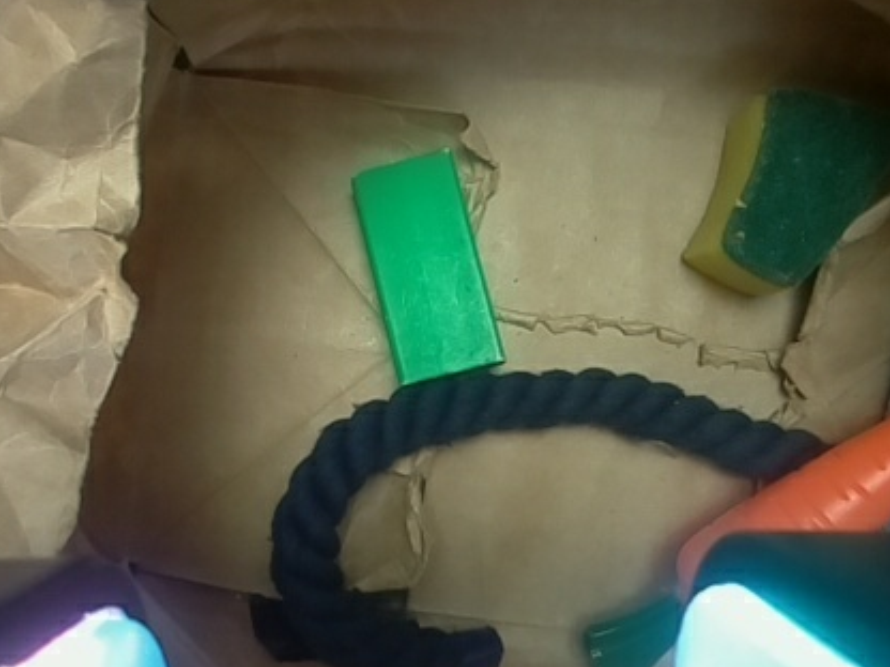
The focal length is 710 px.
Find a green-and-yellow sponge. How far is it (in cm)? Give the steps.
Location: (792, 187)
Edge pixels: (694, 269), (865, 105)
Size in the image = √((865 − 694)² + (269 − 105)²) = 237 px
True size ≈ 6.1 cm
Depth = focal length × true size ÷ size in the image = 710 × 6.1 ÷ 237 = 18.3 cm
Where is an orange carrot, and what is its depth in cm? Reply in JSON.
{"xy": [835, 486], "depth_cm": 17.4}
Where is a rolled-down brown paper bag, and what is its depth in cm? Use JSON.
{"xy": [16, 221], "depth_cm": 10.8}
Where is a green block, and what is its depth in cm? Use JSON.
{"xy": [424, 261], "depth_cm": 19.3}
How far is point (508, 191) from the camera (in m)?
0.211
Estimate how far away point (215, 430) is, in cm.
21.4
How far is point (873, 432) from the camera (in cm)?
17.5
